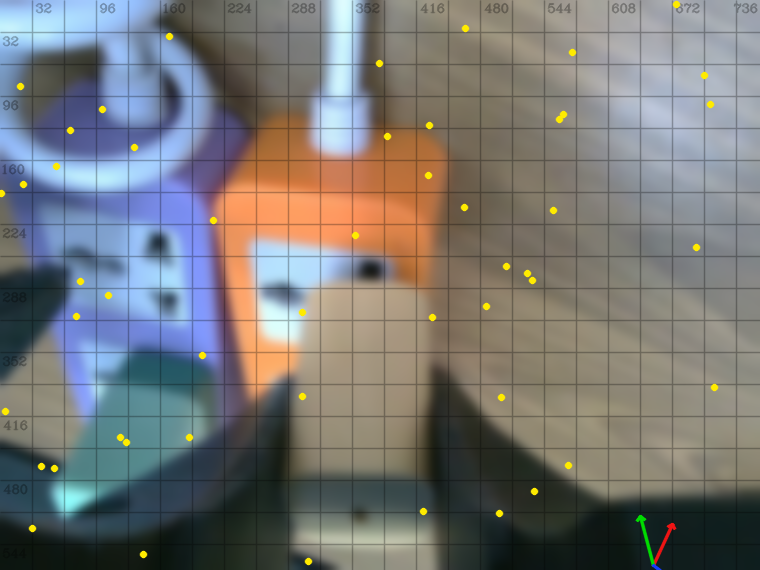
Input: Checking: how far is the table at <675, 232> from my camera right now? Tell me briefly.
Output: The camera is separated from the table at <675, 232> by 16.2 cm.
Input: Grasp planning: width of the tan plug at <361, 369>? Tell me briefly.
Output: The span of the tan plug at <361, 369> from edge to edge is 2.6 cm.
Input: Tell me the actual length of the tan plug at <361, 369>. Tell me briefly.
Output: The physical length of the tan plug at <361, 369> comes to roughly 5.4 cm.
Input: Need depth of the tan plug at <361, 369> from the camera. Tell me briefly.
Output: Seen from the camera, the tan plug at <361, 369> lies at a depth of 12.3 cm.
